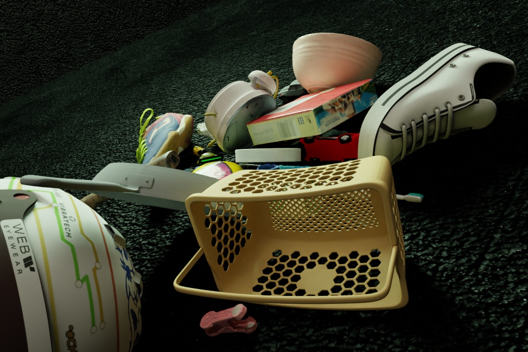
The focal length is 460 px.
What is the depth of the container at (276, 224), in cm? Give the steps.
Edge pixels: (173, 282), (405, 270)
Real size ~ 21.1 cm
Apparent size = sqrt((405 - 173)**2 + (282 - 270)**2) = 232 px
Distance = focal length * real size / apparent size = 460 * 21.1 / 232 = 41.8 cm
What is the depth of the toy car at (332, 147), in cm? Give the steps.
Edge pixels: (299, 141), (359, 135)
Real size ~ 8.4 cm
Apparent size = sqrt((359 - 299)**2 + (141 - 135)**2) = 60 px
Distance = focal length * real size / apparent size = 460 * 8.4 / 60 = 64.4 cm
